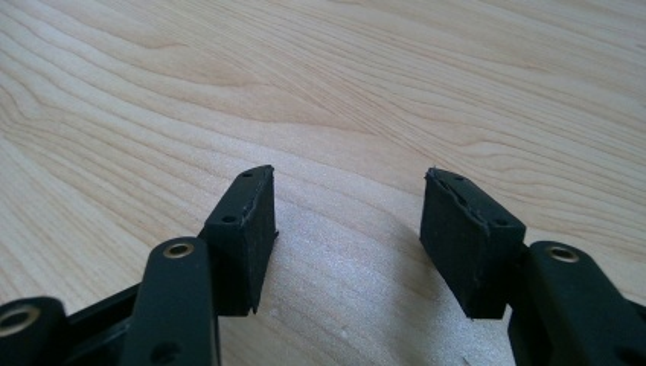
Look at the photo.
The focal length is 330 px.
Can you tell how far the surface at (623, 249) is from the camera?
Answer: About 11.1 cm.
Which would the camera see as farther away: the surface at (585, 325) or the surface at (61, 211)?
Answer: The surface at (61, 211).
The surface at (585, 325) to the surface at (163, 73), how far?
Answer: About 17.0 cm.
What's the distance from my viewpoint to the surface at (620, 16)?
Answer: About 21.1 cm.
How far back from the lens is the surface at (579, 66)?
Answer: About 17.5 cm.
